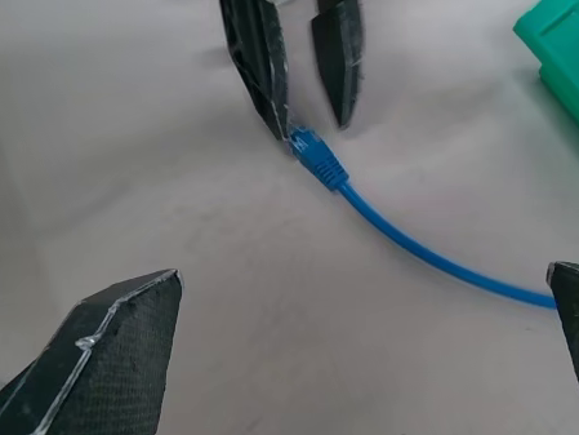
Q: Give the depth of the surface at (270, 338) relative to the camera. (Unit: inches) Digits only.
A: 6.6
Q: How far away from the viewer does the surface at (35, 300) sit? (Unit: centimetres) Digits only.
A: 16.8
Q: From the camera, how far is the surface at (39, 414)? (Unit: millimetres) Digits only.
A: 59
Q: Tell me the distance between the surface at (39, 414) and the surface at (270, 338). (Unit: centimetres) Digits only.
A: 11.2
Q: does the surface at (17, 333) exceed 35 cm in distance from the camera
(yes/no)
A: no
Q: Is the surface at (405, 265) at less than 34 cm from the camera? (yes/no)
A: yes
